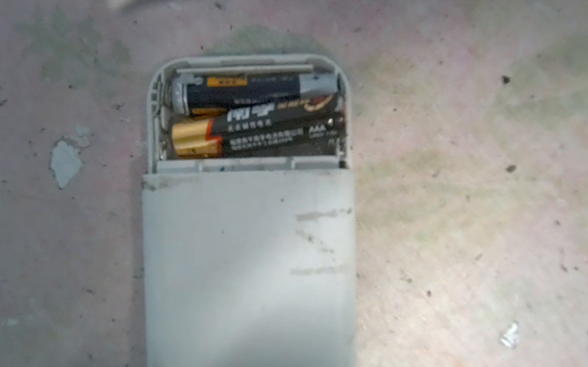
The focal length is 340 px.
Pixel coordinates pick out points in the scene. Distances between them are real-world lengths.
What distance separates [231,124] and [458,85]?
0.065 metres

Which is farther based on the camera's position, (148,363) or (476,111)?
(476,111)

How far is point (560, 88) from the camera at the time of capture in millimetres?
105

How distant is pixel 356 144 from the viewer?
98 millimetres

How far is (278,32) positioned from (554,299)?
0.340 ft

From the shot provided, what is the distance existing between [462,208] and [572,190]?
0.099 ft

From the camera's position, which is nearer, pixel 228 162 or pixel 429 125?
pixel 228 162

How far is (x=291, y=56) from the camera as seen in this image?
0.303ft

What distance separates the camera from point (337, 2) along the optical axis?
99 millimetres

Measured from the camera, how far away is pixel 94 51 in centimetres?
9.1

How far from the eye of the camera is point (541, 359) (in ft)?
0.329

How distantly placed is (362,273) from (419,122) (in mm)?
42

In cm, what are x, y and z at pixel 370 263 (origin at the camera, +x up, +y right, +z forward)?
(-2.1, 2.0, 9.6)

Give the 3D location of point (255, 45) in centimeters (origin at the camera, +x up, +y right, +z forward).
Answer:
(3.6, -1.2, 9.6)

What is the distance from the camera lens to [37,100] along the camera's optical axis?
8.9cm

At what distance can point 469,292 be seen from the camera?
99 mm
